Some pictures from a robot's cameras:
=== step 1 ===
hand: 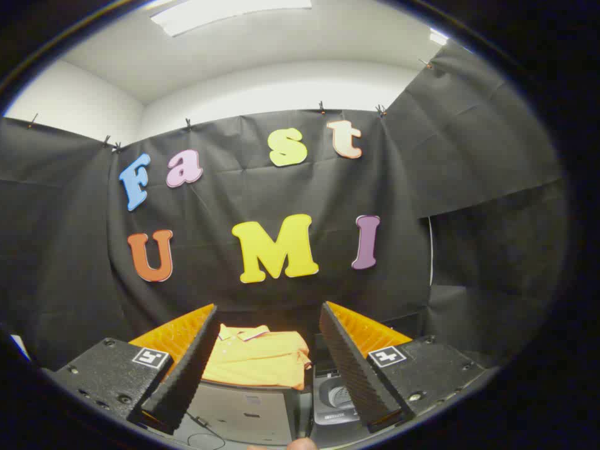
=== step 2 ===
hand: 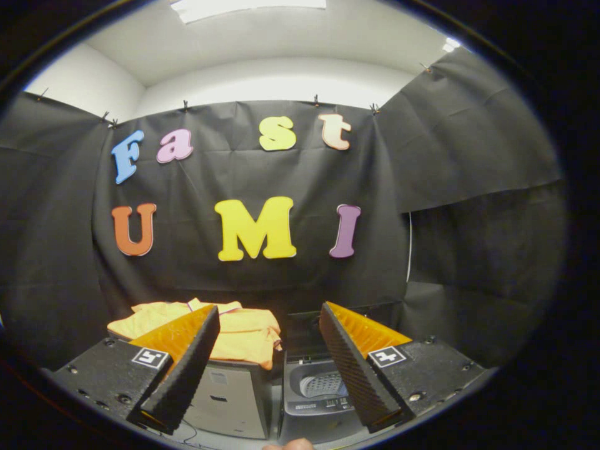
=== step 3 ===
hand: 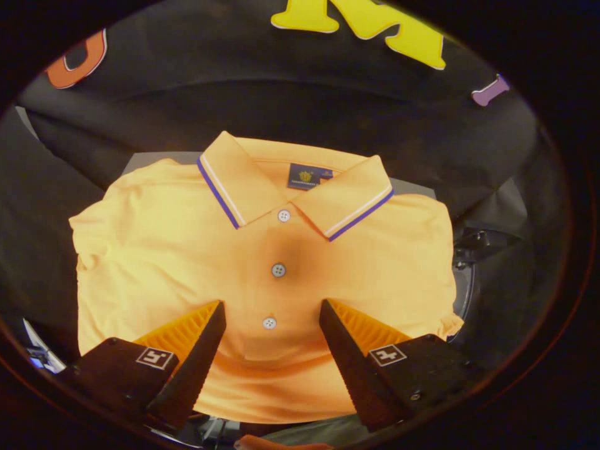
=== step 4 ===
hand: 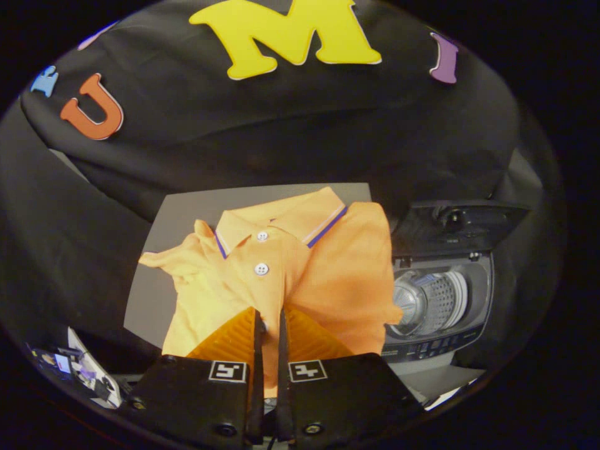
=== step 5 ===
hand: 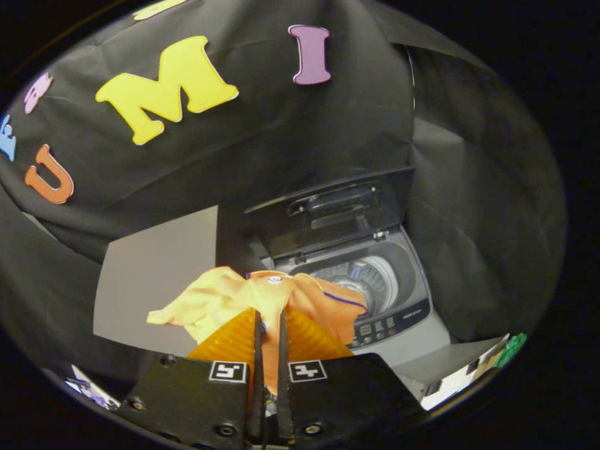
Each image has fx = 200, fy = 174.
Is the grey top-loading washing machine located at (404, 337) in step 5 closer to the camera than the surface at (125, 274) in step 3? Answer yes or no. no
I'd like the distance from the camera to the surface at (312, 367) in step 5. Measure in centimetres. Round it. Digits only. 6
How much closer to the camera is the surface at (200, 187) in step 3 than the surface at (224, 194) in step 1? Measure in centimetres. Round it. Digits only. 71
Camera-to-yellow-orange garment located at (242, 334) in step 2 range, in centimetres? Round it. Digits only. 38
